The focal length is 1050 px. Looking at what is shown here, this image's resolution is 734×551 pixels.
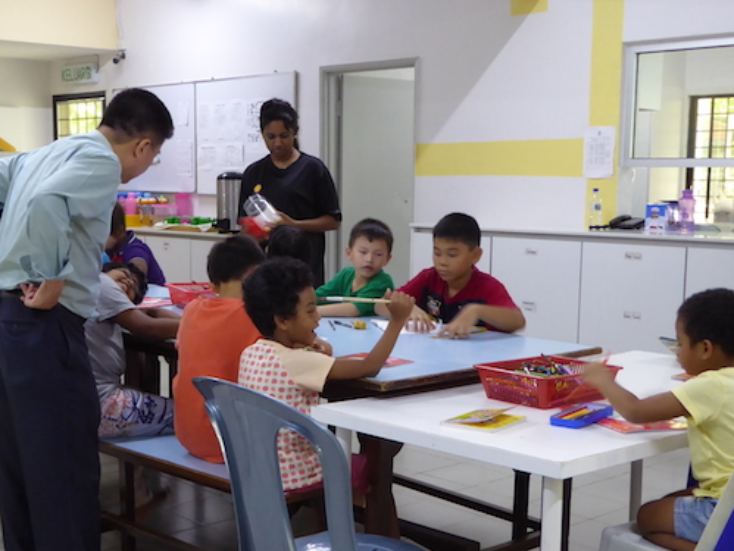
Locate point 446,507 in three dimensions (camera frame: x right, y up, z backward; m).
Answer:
(0.30, -0.88, -3.93)

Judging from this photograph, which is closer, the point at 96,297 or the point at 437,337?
the point at 96,297

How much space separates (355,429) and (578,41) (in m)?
4.08

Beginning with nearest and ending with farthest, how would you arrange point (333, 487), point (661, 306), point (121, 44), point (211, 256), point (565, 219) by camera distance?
point (333, 487) < point (211, 256) < point (661, 306) < point (565, 219) < point (121, 44)

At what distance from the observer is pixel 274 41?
7.56 meters

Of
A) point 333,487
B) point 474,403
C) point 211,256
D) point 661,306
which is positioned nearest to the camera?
point 333,487

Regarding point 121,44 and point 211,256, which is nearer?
point 211,256

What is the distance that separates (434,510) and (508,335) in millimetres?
873

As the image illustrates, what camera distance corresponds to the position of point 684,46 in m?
5.45

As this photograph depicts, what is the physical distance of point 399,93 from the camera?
7.75 metres

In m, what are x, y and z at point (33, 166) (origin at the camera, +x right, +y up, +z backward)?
(-0.84, 0.28, -2.62)

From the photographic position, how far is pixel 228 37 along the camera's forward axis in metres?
7.90

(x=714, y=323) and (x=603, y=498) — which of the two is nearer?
(x=714, y=323)

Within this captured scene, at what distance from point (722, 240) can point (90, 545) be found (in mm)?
3299

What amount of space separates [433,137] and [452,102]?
259 mm

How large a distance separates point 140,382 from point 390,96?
4.09 metres

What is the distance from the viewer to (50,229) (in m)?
2.44

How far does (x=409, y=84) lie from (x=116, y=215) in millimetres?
4163

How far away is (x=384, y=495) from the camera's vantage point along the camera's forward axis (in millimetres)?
2554

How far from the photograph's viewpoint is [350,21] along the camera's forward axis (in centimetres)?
702

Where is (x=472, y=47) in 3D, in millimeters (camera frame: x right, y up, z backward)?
(625, 1349, -6321)

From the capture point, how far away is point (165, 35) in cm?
842

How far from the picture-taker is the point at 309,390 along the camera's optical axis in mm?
2512
